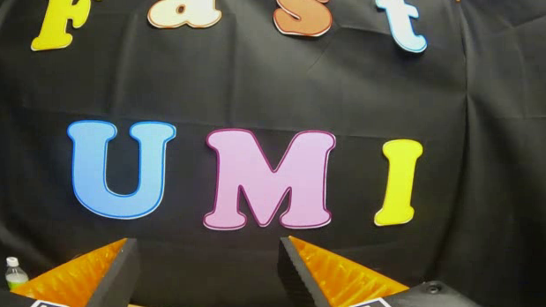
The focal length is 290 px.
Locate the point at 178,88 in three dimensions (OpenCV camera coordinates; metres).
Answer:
(-0.269, -0.214, 0.782)

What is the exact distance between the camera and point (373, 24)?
0.84 metres

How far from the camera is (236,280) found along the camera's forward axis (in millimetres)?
824

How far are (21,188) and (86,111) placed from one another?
17.47 inches

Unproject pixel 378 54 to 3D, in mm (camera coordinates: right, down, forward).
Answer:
(353, -347, 835)

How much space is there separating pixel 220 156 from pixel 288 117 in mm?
228

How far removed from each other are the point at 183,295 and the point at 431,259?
0.88 m

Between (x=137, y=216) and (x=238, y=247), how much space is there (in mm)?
324

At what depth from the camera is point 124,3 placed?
0.75 m

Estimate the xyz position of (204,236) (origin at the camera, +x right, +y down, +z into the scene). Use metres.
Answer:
(-0.192, 0.287, 0.809)

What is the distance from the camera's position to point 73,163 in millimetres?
763

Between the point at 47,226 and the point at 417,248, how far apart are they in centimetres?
129.8

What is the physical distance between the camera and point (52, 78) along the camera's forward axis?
741mm

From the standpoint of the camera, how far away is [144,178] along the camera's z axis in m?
0.78

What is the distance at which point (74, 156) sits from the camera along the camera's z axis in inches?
30.00

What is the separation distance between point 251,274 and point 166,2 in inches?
40.76

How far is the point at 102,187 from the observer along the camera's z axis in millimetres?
776

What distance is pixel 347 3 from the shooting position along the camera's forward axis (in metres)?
0.83
